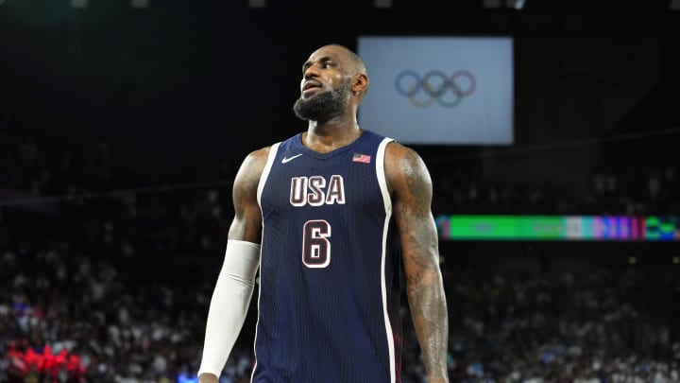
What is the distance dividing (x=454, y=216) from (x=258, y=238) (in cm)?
2447

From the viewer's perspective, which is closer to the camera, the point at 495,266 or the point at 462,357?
the point at 462,357

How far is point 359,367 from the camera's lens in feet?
11.5

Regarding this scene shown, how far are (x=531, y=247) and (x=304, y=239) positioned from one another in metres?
27.0

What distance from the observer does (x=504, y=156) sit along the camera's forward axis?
3097cm

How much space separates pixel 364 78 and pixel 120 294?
1905 cm

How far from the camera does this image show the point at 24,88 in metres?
24.6

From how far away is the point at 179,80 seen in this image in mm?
28938

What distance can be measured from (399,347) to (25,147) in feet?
71.1

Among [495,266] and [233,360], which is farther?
[495,266]

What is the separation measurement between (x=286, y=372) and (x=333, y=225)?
1.88 ft

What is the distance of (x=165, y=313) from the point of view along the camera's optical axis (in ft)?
76.4

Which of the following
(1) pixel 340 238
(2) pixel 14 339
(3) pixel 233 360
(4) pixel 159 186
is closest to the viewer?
(1) pixel 340 238

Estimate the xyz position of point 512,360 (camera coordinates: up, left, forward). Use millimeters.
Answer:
(-4124, -4204, 23156)

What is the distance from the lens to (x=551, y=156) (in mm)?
31109

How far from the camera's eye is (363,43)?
96.2 ft

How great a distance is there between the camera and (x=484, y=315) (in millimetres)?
26219

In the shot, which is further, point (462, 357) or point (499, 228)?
point (499, 228)

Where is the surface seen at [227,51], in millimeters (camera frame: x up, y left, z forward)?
(4424, 3572, 30047)

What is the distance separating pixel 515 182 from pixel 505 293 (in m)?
4.61

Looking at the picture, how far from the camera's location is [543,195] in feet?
95.2

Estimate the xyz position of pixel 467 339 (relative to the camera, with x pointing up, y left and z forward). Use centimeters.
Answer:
(-389, -335, 2488)

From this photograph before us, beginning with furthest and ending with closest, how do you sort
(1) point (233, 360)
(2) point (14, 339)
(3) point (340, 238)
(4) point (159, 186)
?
(4) point (159, 186) > (1) point (233, 360) > (2) point (14, 339) > (3) point (340, 238)
